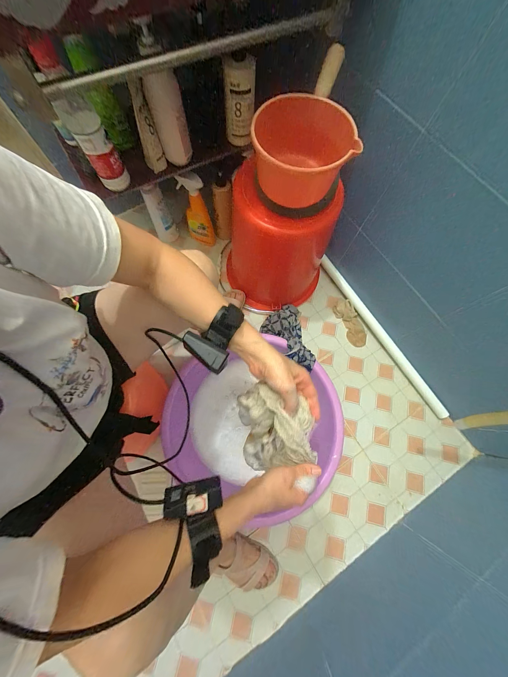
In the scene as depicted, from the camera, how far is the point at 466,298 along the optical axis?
25.12 inches

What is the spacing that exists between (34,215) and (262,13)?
0.574m

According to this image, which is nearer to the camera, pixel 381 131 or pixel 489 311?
pixel 381 131

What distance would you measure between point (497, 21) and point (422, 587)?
100.8 cm

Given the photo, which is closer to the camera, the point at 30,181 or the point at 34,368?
the point at 30,181

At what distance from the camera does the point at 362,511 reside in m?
0.668

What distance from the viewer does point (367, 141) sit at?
0.589 meters

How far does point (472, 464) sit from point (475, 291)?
52.5cm

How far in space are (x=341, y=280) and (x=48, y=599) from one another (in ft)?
3.136

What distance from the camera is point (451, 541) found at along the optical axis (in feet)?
1.790

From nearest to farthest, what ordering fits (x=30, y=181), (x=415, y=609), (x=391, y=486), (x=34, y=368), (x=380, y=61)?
(x=30, y=181) → (x=34, y=368) → (x=380, y=61) → (x=415, y=609) → (x=391, y=486)

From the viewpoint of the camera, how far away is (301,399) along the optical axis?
35.4cm

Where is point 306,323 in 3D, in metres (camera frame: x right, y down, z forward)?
(0.196, -0.055, 0.863)

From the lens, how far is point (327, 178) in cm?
44.0

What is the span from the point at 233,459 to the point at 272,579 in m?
0.320

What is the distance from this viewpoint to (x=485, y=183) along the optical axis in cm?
48.9

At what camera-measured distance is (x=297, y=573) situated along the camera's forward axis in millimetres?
625

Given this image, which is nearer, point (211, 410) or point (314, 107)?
point (314, 107)

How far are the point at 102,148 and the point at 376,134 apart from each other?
626 mm

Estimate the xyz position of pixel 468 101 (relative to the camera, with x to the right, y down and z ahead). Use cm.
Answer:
(37.5, -41.4, 40.1)

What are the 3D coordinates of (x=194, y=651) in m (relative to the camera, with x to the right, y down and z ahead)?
(-0.152, 0.797, 0.584)

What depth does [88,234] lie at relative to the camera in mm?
218

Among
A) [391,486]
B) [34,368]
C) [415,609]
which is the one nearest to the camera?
[34,368]
